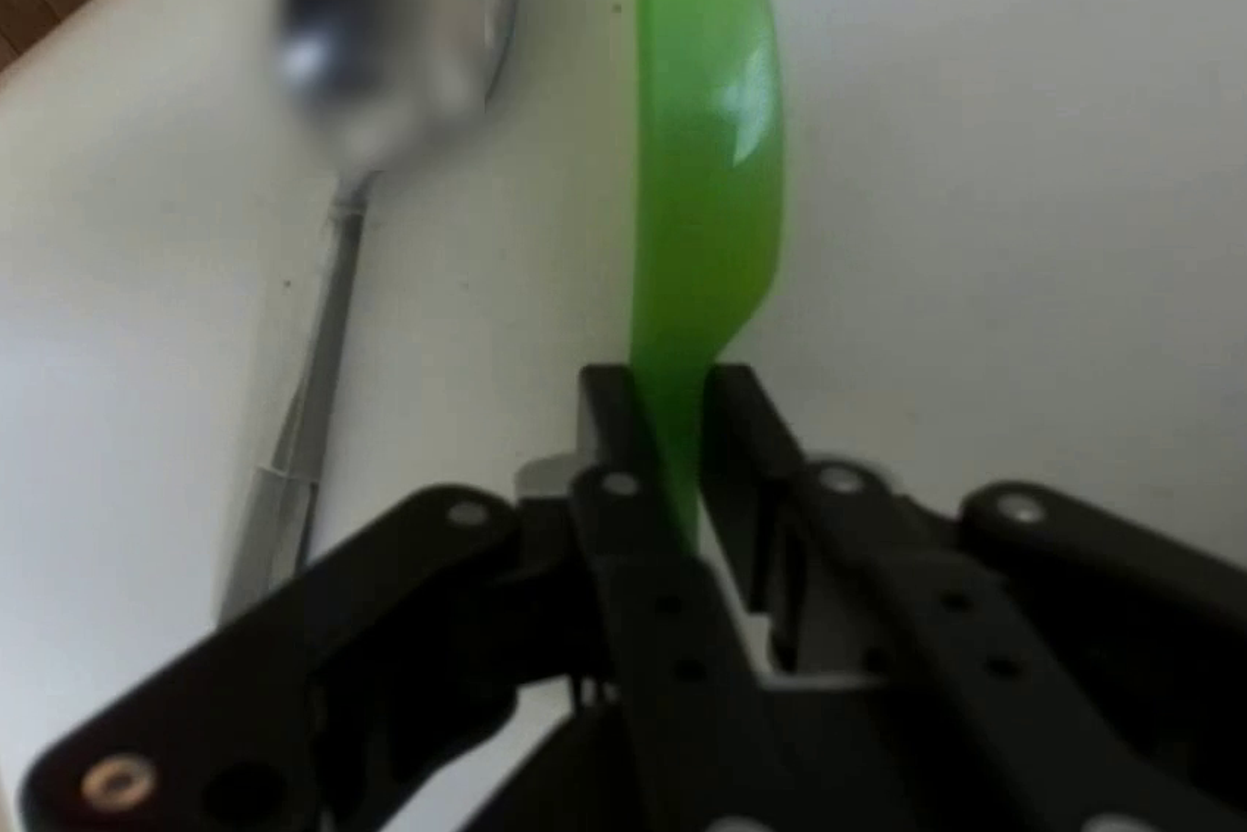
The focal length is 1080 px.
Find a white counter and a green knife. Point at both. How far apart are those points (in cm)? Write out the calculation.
White counter: at (1071, 144), depth: about 16.6 cm
Green knife: at (710, 103), depth: about 15.0 cm
Offset in the image plane: about 5.9 cm
Depth offset = 16.6 - 15.0 = 1.6 cm
Distance = sqrt(offset in the image plane^2 + depth offset^2) = sqrt(5.9^2 + 1.6^2) = 6.1 cm
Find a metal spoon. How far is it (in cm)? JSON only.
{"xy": [322, 366], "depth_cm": 19.2}
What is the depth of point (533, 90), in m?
0.170
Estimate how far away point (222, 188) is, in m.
0.181
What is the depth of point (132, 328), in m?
0.193
